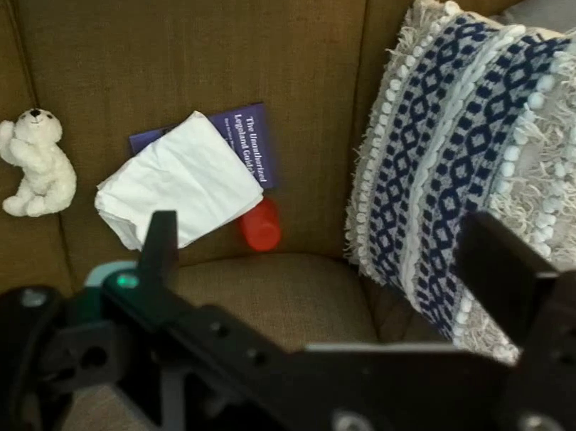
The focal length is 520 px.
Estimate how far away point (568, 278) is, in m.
0.117
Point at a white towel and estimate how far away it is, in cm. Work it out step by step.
Position in the image: (186, 176)
Edges: (118, 237), (233, 152)
Span in the image = √((233 − 118)² + (237 − 152)²) = 143 px
True span ≈ 24.8 cm
Distance = focal length × true span / span in the image = 520 × 24.8 / 143 = 90.2 cm
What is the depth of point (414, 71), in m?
0.755
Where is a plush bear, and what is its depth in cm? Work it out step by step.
Position in the image: (28, 137)
Edges: (29, 110), (41, 214)
Span in the image = √((41 − 29)² + (214 − 110)²) = 105 px
True span ≈ 17.1 cm
Distance = focal length × true span / span in the image = 520 × 17.1 / 105 = 84.7 cm
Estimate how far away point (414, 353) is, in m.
0.096
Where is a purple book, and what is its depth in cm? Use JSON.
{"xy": [240, 123], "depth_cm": 86.1}
